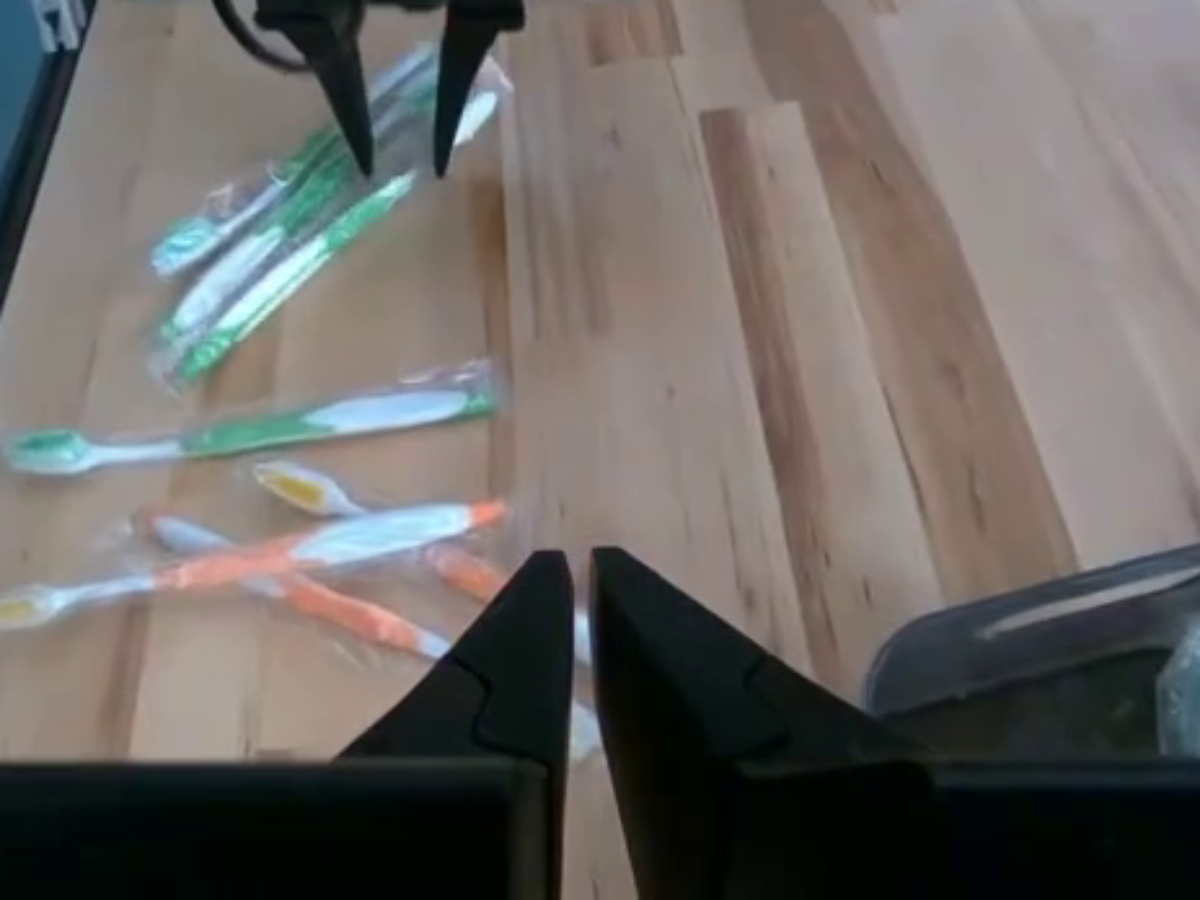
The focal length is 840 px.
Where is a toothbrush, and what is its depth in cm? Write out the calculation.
Position in the image: (55, 451)
Endpoints: (3, 459), (496, 396)
Span in pixels = √((496 − 3)² + (459 − 396)²) = 497 px
Physical span ≈ 19.6 cm
Depth = focal length × physical span ÷ span in pixels = 840 × 19.6 ÷ 497 = 33.1 cm
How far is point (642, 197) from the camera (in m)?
0.352
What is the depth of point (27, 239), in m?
0.388
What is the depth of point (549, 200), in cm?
35.8
